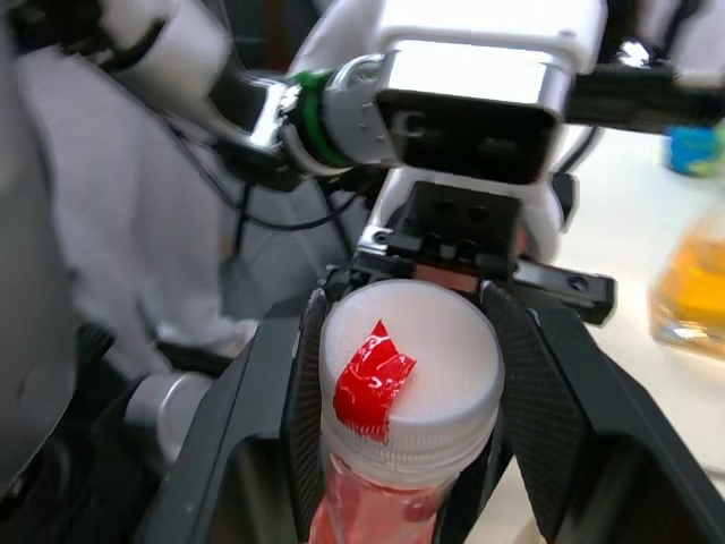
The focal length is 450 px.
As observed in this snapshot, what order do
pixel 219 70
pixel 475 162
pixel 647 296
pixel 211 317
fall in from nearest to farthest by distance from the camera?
1. pixel 475 162
2. pixel 219 70
3. pixel 647 296
4. pixel 211 317

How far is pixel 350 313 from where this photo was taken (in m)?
0.091

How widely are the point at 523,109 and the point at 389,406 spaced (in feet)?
0.209

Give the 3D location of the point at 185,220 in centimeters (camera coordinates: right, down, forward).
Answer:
(-34.5, -9.6, 87.2)

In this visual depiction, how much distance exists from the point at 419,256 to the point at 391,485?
0.201 ft

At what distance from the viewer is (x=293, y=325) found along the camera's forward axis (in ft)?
0.255

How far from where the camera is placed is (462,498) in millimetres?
102

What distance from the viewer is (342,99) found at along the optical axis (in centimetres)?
24.8

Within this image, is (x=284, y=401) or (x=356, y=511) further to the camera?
(x=356, y=511)

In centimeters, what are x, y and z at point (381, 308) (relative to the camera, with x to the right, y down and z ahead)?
(0.4, 0.8, 9.3)

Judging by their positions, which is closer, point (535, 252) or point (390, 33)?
point (390, 33)

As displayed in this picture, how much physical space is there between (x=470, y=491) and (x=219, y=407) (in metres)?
0.068

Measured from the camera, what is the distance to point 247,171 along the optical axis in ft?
1.043

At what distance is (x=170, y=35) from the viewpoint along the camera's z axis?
24.5 centimetres

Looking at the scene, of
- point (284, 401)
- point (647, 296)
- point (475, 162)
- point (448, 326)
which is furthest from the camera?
point (647, 296)

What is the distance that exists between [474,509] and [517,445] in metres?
0.033

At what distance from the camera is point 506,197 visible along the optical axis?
0.442ft

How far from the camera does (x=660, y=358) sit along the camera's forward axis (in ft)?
1.056

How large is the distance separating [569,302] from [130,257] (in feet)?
2.667

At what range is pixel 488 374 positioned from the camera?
8.2cm

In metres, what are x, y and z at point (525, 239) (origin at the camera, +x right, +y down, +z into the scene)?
(0.052, -0.009, 0.141)

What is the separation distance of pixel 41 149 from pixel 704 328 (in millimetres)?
434
